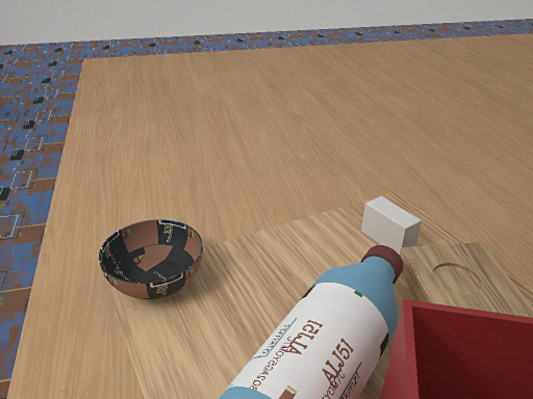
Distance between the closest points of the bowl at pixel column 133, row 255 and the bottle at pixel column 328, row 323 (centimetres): 8.8 centimetres
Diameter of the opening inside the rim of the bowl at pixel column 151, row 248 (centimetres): 7.8 centimetres
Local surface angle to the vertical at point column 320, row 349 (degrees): 76 deg
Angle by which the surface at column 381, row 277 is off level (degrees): 37 deg
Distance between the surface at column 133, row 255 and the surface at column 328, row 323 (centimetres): 20.0 centimetres
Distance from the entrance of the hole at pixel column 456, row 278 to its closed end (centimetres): 0.3 centimetres
